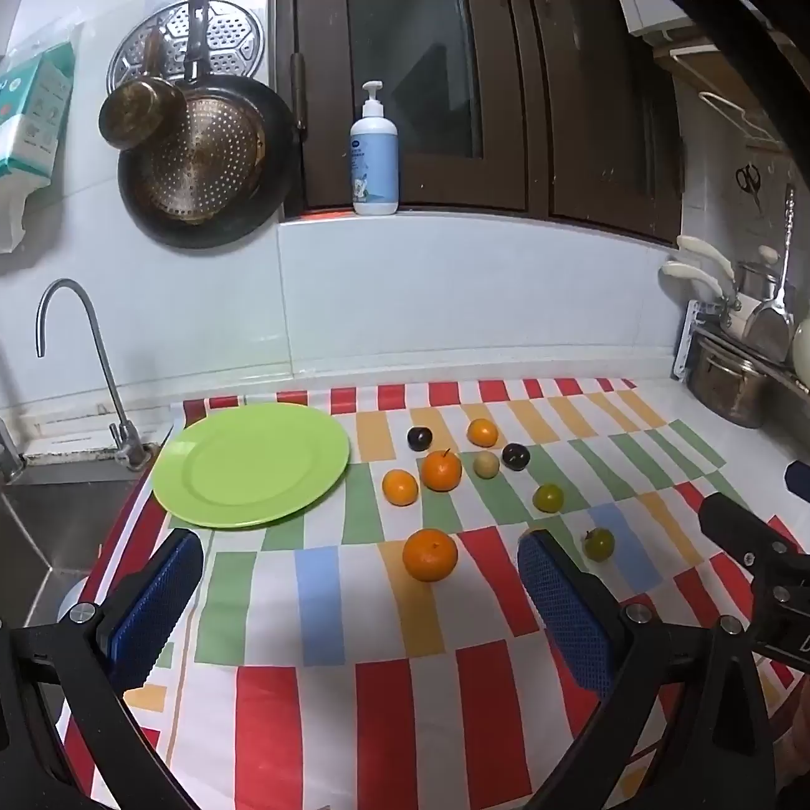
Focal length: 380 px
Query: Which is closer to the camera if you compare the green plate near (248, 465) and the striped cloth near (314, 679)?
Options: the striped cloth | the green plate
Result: the striped cloth
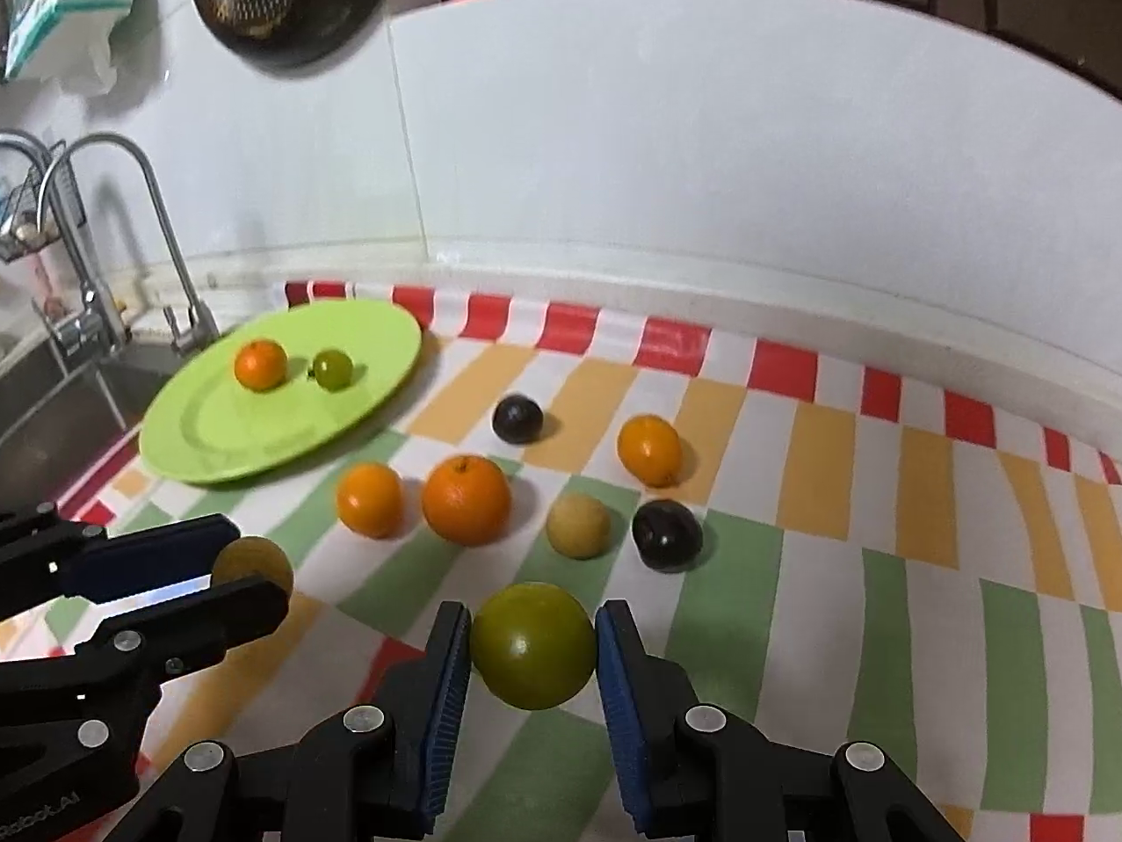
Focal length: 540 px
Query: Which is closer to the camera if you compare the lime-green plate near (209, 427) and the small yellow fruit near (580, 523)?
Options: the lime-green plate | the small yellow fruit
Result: the small yellow fruit
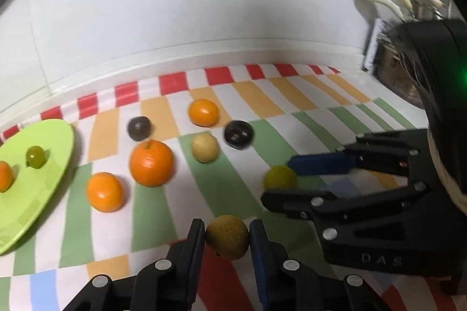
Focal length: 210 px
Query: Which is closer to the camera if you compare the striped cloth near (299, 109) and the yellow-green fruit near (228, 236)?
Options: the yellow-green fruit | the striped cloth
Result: the yellow-green fruit
